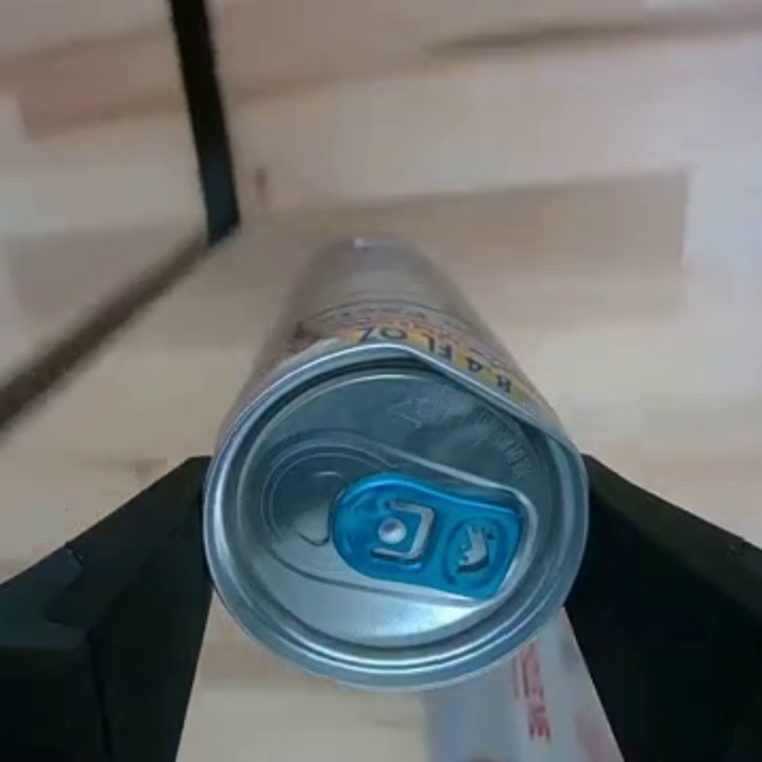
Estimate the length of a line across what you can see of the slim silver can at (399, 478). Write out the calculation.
True size ~ 5.0 cm
Opposite edges: (239, 398), (576, 566)
Apparent size = sqrt((576 - 239)**2 + (566 - 398)**2) = 377 px
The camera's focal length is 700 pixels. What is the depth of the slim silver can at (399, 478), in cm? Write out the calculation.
Depth = focal length * true size / apparent size = 700 * 5.0 / 377 = 9.3 cm
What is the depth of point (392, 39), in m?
0.195
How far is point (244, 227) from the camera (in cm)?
22.4
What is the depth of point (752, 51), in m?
0.185
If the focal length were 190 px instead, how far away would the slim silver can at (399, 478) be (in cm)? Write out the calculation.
Depth = focal length * true size / apparent size = 190 * 5.0 / 377 = 2.5 cm
